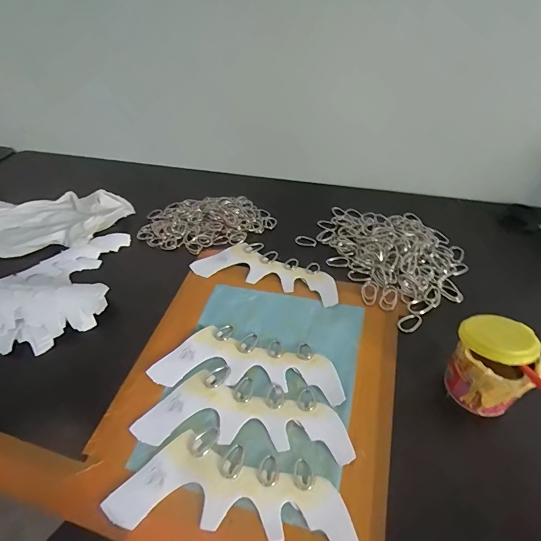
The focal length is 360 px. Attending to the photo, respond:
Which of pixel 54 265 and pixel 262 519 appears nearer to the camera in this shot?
pixel 262 519

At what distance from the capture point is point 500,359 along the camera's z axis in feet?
1.056

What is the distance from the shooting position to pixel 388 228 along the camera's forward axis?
0.552m

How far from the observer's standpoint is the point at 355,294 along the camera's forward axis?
479 millimetres

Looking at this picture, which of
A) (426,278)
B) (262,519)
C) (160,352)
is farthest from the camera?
(426,278)

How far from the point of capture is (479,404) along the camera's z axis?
0.349 metres

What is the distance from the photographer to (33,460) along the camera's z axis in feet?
1.168

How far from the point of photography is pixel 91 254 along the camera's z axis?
1.831ft

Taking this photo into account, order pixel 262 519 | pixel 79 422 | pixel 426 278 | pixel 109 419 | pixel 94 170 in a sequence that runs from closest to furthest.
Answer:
pixel 262 519 < pixel 109 419 < pixel 426 278 < pixel 79 422 < pixel 94 170

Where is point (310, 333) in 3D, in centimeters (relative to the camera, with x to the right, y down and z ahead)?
(4.9, 7.8, 44.2)

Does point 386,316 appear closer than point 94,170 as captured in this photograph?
Yes

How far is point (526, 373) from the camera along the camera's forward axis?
0.316m

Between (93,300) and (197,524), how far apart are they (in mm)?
293

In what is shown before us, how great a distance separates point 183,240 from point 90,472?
1.110ft

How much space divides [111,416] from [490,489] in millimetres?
381

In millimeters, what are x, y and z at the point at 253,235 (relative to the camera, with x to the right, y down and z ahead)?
(-28, -57, 577)

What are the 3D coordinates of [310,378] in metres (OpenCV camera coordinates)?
(0.045, 0.120, 0.397)

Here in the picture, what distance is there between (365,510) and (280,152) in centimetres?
79.6

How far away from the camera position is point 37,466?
0.351 m

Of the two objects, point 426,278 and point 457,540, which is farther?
point 426,278

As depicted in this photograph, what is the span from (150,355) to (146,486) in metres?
0.141

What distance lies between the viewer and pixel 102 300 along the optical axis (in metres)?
0.473

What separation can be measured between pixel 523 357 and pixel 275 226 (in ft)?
1.263
